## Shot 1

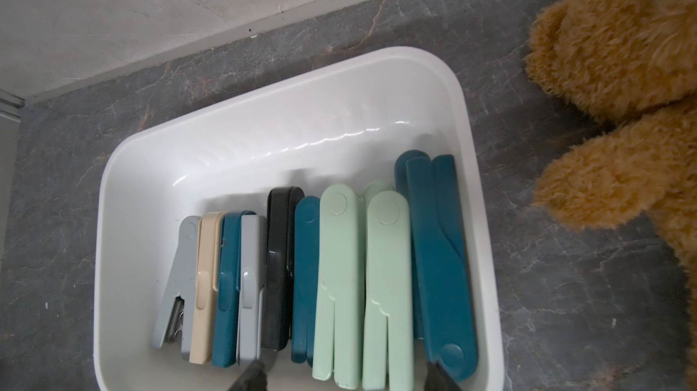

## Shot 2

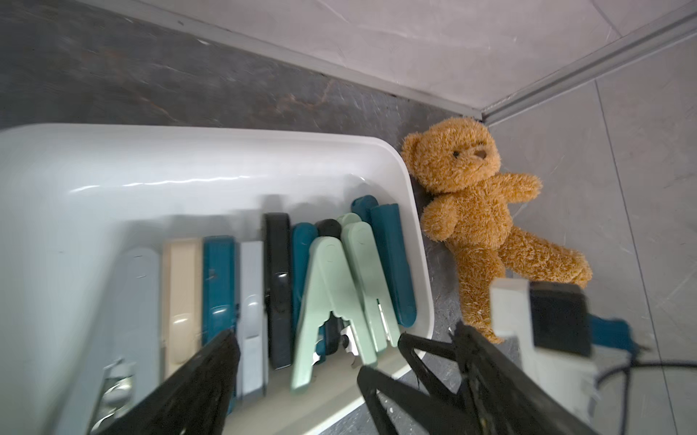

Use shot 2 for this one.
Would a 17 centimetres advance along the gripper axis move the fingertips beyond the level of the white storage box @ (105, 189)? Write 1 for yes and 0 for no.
1
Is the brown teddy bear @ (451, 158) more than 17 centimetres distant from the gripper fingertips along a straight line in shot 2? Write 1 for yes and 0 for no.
1
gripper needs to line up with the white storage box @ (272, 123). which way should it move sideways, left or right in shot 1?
Left.
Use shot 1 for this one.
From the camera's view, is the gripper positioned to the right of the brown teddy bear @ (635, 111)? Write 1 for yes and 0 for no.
0
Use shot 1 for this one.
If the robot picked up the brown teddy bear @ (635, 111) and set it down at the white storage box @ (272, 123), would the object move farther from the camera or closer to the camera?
Farther.
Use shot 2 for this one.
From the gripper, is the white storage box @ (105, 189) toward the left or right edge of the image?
Left.
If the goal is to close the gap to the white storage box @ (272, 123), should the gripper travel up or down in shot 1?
Up.
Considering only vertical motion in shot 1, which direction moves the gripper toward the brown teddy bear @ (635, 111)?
Up.
